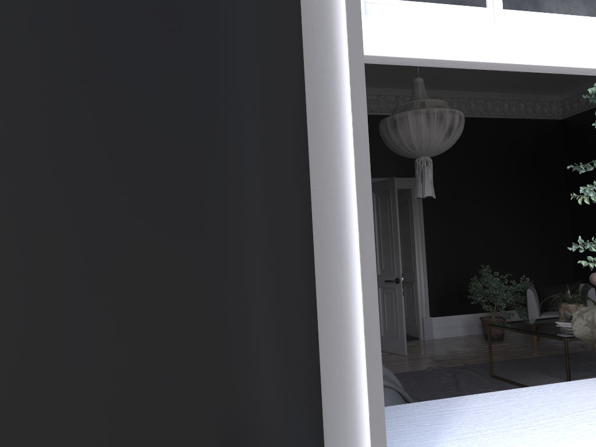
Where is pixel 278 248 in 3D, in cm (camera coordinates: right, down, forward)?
(-4, 3, 115)

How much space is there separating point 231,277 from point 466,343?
276 inches

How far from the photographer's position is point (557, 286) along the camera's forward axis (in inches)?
276

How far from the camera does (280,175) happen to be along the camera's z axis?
1.16 m

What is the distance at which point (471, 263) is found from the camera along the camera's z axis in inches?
327

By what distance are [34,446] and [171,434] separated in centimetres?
26

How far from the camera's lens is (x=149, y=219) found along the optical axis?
1082 mm

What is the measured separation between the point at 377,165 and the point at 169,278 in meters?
7.15

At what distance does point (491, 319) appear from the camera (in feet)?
24.4

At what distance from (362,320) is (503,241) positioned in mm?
8264

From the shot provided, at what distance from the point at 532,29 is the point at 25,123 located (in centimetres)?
127

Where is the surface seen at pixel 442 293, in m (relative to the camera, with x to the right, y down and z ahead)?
(2.27, 0.94, 8.14)

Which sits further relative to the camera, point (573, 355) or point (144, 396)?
point (573, 355)

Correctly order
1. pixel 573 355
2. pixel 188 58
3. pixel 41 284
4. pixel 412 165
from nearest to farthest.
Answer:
pixel 41 284
pixel 188 58
pixel 573 355
pixel 412 165

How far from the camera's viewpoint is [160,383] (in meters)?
1.07

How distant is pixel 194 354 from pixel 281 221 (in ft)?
1.13

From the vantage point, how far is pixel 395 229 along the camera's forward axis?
6.91m

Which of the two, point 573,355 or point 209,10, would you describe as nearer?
point 209,10

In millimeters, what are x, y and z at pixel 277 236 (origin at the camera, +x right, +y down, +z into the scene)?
(-46, 5, 1152)

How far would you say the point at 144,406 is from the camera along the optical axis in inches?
41.6

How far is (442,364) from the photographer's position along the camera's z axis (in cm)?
618

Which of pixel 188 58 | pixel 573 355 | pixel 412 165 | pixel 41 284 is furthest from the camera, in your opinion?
pixel 412 165
